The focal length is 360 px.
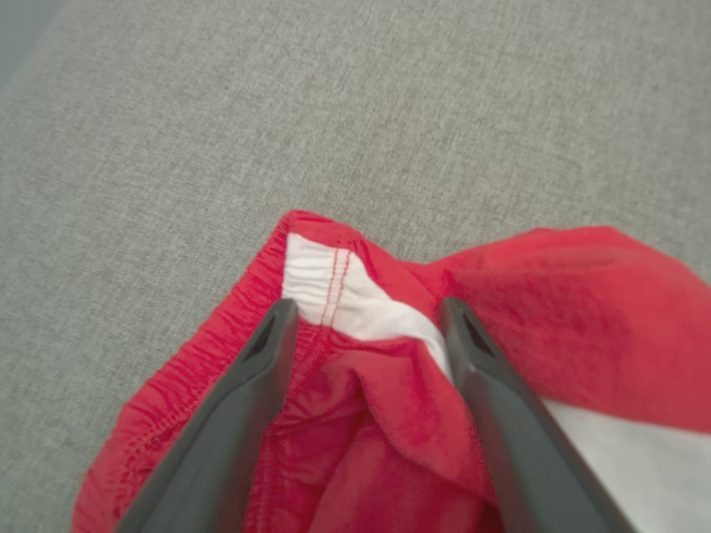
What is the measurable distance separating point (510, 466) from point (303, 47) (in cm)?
16.0

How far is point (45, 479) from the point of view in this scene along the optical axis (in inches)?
4.19

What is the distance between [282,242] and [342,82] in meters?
0.07

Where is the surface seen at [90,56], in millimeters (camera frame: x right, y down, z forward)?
(-108, -86, 154)

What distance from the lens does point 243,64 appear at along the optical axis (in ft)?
0.49

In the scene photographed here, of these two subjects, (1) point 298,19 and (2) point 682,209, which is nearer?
(2) point 682,209

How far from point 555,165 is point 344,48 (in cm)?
9.5

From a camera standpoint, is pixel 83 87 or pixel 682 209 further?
pixel 83 87

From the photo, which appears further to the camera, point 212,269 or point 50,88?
point 50,88

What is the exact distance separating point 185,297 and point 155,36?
0.11 m

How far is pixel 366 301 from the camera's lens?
10.8 centimetres

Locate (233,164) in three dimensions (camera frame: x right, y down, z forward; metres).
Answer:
(-0.044, -0.037, 0.135)

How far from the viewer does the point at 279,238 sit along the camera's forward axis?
0.12 metres

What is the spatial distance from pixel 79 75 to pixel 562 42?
0.20m

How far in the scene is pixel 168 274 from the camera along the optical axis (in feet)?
0.41

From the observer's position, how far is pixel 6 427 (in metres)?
0.11

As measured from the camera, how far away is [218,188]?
0.433 ft

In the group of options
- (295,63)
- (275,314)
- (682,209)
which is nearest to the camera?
(275,314)

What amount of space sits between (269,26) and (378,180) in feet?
0.27

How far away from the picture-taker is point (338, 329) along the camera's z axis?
0.357 ft

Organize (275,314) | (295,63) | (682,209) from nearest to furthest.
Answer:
1. (275,314)
2. (682,209)
3. (295,63)

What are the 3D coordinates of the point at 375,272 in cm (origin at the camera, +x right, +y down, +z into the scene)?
(0.6, 0.2, 11.3)

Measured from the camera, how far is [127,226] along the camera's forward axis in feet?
0.42
